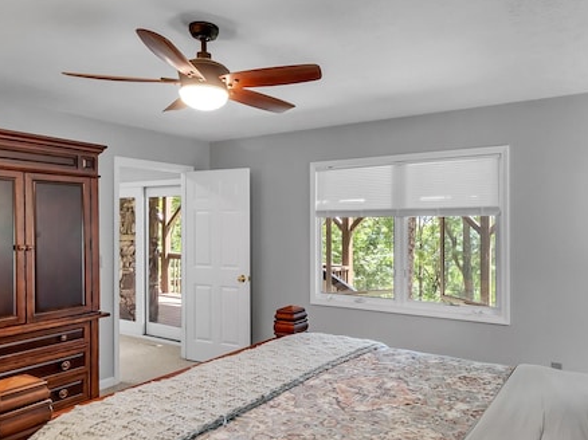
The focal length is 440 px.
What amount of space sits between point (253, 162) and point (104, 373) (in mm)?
2551

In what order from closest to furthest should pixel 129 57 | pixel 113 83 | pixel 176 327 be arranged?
pixel 129 57 < pixel 113 83 < pixel 176 327

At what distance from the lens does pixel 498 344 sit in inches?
133

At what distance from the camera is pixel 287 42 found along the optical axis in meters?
2.46

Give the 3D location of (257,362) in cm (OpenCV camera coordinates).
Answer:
(-18, 73, 223)

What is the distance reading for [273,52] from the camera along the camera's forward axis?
261 cm

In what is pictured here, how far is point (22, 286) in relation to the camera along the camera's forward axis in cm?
309

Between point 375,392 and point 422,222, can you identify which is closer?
point 375,392

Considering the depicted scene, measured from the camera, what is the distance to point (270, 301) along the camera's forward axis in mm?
4739

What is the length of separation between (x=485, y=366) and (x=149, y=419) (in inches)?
64.6

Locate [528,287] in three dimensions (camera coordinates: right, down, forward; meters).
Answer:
(1.86, 0.54, 3.28)

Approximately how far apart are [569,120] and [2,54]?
12.4 ft

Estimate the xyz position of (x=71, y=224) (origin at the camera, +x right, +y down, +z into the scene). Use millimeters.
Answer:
(-1613, 41, 3391)

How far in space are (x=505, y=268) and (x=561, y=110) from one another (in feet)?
4.24

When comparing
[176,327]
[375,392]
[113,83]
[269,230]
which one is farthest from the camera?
[176,327]

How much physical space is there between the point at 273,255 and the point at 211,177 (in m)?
1.11

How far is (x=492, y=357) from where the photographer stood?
3.40 m

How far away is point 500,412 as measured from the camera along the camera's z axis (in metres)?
1.56

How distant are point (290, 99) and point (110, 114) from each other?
168cm

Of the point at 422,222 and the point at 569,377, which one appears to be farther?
the point at 422,222

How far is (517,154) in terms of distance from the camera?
11.0 ft

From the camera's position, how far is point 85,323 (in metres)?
3.41

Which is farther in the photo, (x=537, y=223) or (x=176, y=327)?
(x=176, y=327)
